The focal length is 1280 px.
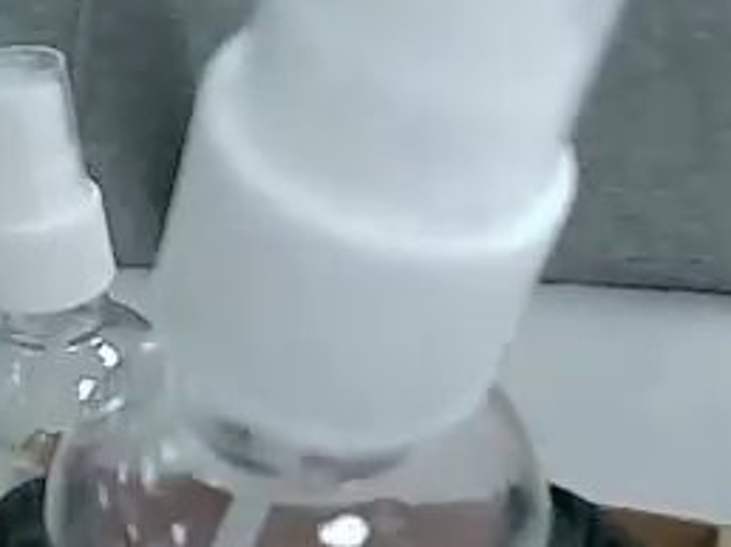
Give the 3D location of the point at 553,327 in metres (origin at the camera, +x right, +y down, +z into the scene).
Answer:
(0.060, 0.017, 0.419)

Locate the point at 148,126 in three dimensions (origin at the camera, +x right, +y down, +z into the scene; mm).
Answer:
(-69, -47, 408)

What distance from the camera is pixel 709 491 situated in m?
0.351

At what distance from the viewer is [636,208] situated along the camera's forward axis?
39.0cm

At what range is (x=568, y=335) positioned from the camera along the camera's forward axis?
1.357 feet

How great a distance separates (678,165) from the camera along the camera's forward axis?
375 millimetres

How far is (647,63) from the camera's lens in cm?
35.6

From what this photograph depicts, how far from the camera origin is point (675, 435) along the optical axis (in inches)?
14.59

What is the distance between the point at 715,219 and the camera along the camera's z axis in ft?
1.262

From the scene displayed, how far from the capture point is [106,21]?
39.0 cm

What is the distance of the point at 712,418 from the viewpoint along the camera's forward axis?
0.376 meters

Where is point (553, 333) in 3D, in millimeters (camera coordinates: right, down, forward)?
(60, 19, 416)
